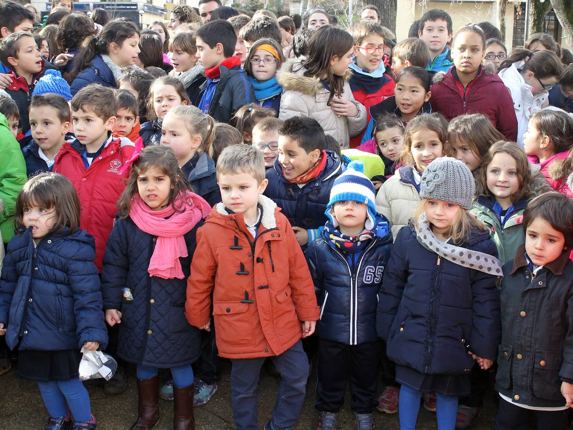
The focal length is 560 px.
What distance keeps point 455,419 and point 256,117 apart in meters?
2.79

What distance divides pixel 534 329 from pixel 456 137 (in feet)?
5.40

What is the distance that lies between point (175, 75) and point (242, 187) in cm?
337

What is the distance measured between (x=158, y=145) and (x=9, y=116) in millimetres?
1507

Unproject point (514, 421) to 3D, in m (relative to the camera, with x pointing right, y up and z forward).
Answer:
(1.28, -1.15, 3.12)

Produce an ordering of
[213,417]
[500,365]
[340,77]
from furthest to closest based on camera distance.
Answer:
[340,77]
[213,417]
[500,365]

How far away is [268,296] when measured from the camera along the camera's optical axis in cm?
326

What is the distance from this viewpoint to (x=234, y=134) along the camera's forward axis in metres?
4.38

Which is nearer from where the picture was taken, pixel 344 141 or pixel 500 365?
pixel 500 365

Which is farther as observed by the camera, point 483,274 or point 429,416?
point 429,416

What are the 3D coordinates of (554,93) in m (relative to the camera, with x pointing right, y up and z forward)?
(2.81, 1.28, 5.87)

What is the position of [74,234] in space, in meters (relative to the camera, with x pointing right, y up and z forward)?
(-1.31, -0.12, 3.44)

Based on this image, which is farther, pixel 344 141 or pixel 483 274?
pixel 344 141

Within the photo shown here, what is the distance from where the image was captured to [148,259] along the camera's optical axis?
11.3ft

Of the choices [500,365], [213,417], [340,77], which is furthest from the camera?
[340,77]

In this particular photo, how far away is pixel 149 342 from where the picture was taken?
3.43 metres

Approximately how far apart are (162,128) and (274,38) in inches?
103

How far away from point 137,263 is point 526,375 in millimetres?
2332

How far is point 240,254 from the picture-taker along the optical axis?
3.29m

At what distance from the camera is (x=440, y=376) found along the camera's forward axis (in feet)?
10.7

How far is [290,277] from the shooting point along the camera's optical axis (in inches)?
134

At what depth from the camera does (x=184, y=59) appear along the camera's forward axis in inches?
242

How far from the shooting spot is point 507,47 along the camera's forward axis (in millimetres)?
32132
